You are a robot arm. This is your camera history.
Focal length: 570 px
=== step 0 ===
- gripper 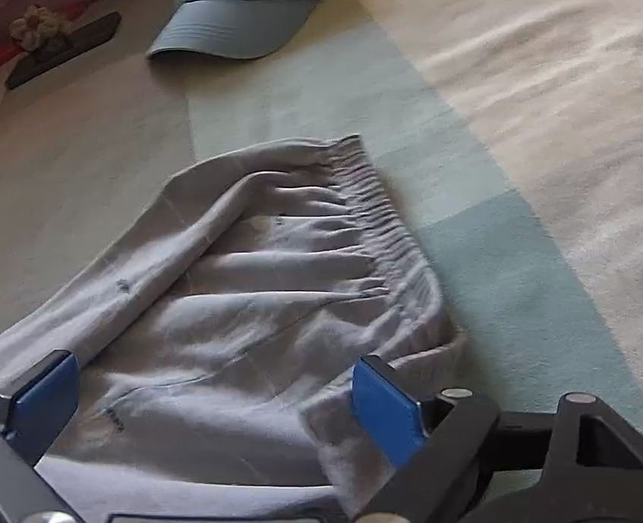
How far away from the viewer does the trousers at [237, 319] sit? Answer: The trousers at [237, 319] are at a depth of 10.8 in.
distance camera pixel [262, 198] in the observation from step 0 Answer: The estimated depth of pixel [262, 198] in the observation from step 0 from the camera is 12.8 in.
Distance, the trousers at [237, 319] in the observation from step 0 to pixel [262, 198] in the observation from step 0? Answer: The distance separating the trousers at [237, 319] in the observation from step 0 and pixel [262, 198] in the observation from step 0 is roughly 3.3 in.
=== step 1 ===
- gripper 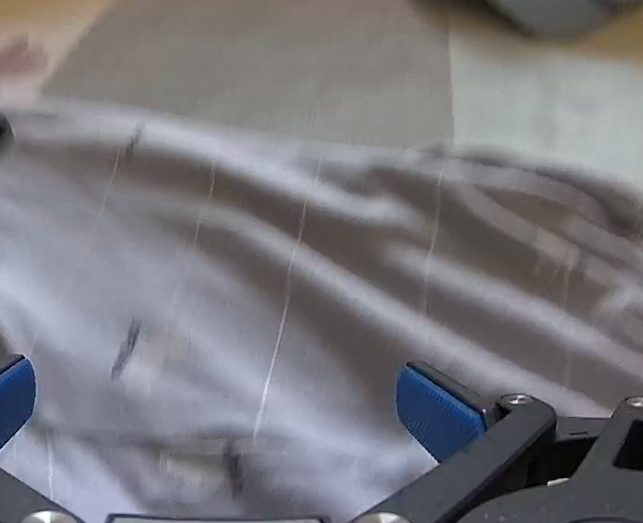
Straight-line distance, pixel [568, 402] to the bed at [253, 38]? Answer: Straight-line distance, pixel [568, 402] to the bed at [253, 38]: 10.7 in.
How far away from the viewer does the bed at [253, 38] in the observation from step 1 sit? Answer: The distance between the lens and the bed at [253, 38] in the observation from step 1 is 12.9 in.
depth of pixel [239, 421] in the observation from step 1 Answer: As far as I can tell, pixel [239, 421] in the observation from step 1 is 6.4 in from the camera.
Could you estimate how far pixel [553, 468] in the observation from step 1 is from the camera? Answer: Pixel [553, 468] in the observation from step 1 sits 3.4 in from the camera.
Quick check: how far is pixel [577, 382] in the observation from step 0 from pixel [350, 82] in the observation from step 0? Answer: Going straight from pixel [577, 382] in the observation from step 0 to pixel [350, 82] in the observation from step 0 covers 10.8 in.
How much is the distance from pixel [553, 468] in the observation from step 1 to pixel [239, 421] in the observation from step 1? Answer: In the real scene, pixel [553, 468] in the observation from step 1 and pixel [239, 421] in the observation from step 1 are separated by 4.0 in, point to point.
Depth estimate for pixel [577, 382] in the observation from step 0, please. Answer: Seen from the camera, pixel [577, 382] in the observation from step 0 lies at a depth of 8.6 in.
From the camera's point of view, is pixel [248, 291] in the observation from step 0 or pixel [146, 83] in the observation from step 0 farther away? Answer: Given pixel [146, 83] in the observation from step 0 and pixel [248, 291] in the observation from step 0, the farther one from the lens is pixel [146, 83] in the observation from step 0.
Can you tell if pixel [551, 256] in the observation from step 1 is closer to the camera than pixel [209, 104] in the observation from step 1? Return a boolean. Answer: true
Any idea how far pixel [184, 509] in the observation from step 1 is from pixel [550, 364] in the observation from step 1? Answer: Taking depth into account, pixel [184, 509] in the observation from step 1 and pixel [550, 364] in the observation from step 1 are 4.8 in apart.
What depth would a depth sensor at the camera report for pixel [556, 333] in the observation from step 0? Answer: Pixel [556, 333] in the observation from step 0 sits 9.3 in from the camera.
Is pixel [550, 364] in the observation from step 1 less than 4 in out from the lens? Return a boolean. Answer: false
